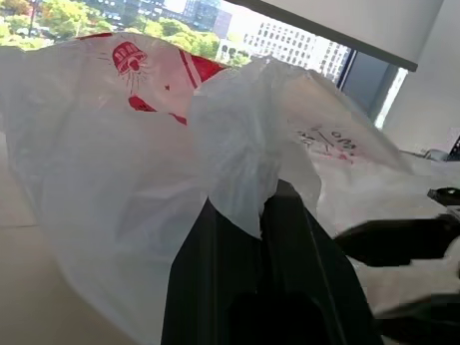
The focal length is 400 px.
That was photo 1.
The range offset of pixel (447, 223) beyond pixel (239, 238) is six inches.
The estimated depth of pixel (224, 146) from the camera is three inches.
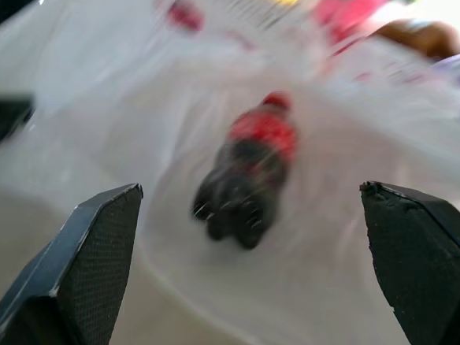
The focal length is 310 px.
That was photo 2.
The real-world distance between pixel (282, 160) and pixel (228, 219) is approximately two inches.
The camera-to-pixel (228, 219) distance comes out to seven inches.
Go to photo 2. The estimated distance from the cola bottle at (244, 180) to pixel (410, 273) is four inches.
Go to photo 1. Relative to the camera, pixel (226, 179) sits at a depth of three inches.
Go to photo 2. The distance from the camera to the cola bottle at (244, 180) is seven inches.
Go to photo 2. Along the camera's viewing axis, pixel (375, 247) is four inches out.
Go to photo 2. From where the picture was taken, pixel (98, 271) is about three inches away.
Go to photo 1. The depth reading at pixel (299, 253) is three inches.
